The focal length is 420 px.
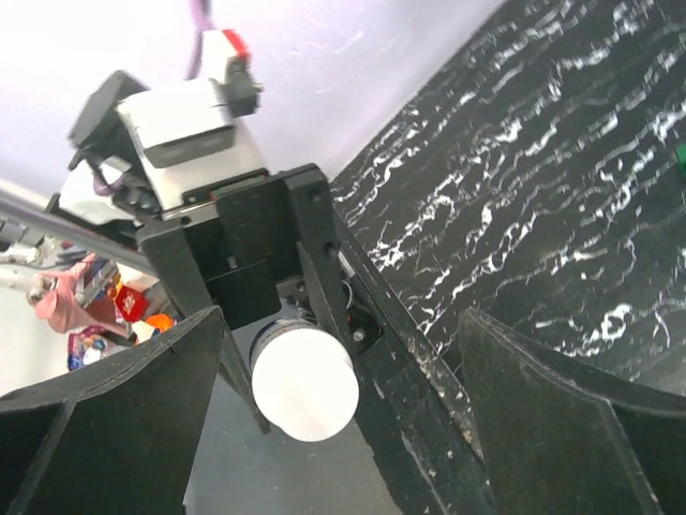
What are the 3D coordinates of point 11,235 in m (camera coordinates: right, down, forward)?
(-0.689, -0.054, 0.862)

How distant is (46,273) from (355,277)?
1.138 m

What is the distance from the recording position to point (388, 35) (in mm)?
764

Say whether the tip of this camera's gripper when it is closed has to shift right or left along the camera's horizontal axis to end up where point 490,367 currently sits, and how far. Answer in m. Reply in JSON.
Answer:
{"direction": "right", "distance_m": 0.042}

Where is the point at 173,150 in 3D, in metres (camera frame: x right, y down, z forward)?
(-0.078, -0.050, 0.190)

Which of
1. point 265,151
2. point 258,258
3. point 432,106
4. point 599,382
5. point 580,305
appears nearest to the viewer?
point 599,382

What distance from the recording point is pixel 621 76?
0.556 m

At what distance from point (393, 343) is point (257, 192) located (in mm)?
437

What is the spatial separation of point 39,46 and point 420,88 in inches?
24.15

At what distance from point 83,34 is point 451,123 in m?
0.576

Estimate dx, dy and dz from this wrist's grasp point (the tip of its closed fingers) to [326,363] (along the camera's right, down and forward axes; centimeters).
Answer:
(-0.6, 2.5, 3.9)

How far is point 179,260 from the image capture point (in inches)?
8.34

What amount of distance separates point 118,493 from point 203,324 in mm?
54

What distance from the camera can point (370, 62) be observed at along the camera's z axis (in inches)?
30.87

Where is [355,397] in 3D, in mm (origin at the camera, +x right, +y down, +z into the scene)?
(5, 62, 192)

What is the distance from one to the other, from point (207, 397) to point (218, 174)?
132 mm

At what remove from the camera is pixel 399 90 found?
837 mm

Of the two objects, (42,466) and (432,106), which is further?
(432,106)

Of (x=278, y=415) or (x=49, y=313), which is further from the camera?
(x=49, y=313)

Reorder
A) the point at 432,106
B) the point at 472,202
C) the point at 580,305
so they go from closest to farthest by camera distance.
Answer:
the point at 580,305 < the point at 472,202 < the point at 432,106

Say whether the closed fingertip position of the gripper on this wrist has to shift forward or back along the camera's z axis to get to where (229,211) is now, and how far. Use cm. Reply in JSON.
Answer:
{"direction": "forward", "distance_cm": 7.7}

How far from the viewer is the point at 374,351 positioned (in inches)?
24.78

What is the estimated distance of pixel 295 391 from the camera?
0.185 metres

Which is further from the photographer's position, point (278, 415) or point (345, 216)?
point (345, 216)

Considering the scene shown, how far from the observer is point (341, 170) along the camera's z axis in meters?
0.847

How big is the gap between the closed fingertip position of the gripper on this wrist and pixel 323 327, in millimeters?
115

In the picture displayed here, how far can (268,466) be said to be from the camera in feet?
2.184
